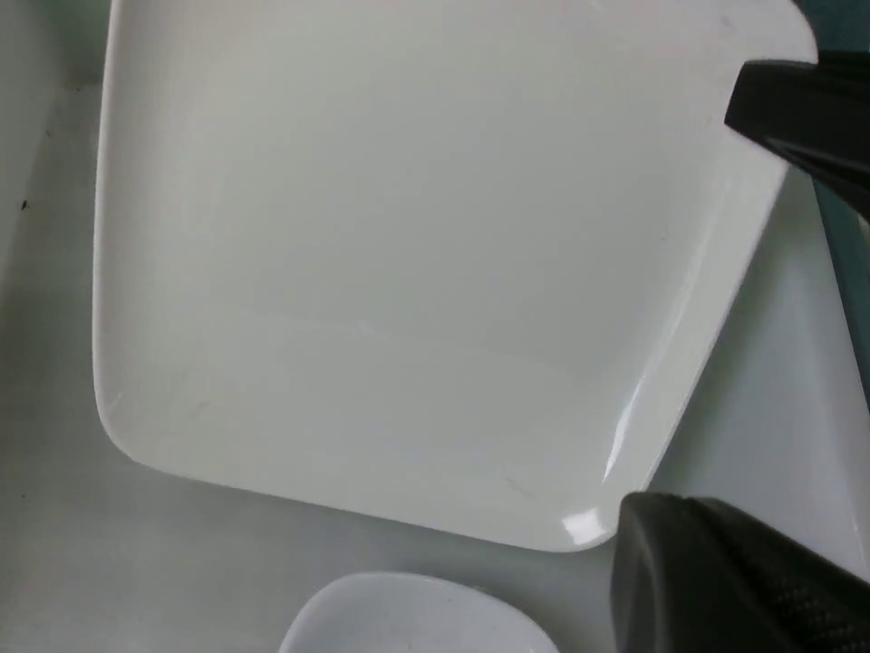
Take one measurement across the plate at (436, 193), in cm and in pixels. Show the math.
Physical span ≈ 24.6 cm
Opposite edges: (95, 275), (742, 275)
Span in pixels = 742 - 95 = 647 px
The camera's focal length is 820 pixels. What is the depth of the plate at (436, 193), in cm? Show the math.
Distance = focal length * physical span / span in pixels = 820 * 24.6 / 647 = 31.2 cm
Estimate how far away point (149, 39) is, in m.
0.30
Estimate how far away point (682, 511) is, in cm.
10.8
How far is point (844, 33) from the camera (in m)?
0.51
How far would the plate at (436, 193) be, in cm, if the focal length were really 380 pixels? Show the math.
Distance = focal length * physical span / span in pixels = 380 * 24.6 / 647 = 14.4 cm
